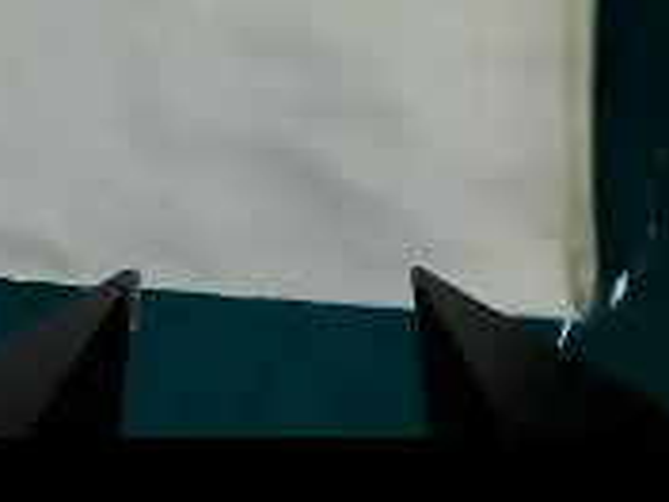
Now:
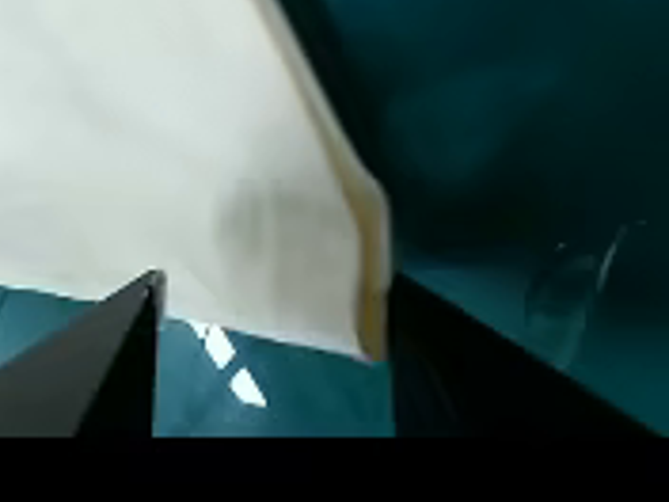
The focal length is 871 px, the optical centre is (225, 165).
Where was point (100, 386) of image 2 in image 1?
on the gripper
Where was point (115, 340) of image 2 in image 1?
on the gripper
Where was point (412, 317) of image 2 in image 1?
on the gripper
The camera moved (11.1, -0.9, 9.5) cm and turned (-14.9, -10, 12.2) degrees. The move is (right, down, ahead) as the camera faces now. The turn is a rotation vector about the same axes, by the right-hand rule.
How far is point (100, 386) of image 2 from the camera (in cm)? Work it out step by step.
Same point in image 1: it moves with the camera, so can't triangulate
Estimated depth ≈ 12.1 cm
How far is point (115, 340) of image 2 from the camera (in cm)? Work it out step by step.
Same point in image 1: it moves with the camera, so can't triangulate
Estimated depth ≈ 13.3 cm
